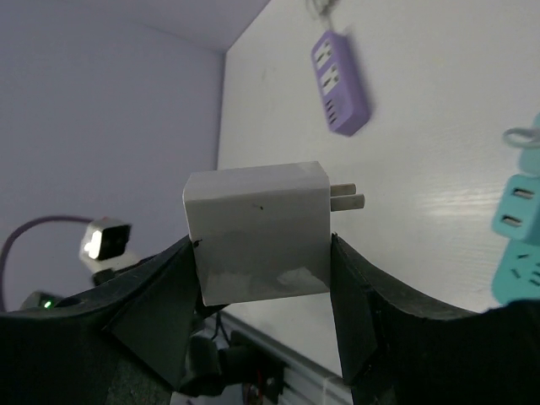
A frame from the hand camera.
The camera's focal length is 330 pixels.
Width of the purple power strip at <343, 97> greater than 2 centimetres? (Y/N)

Y.

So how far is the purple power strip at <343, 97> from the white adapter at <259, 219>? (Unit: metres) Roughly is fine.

Roughly 0.35 metres.

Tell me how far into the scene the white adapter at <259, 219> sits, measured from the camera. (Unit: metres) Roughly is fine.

Roughly 0.12 metres.

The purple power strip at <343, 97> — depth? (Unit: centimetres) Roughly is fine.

Roughly 43 centimetres.

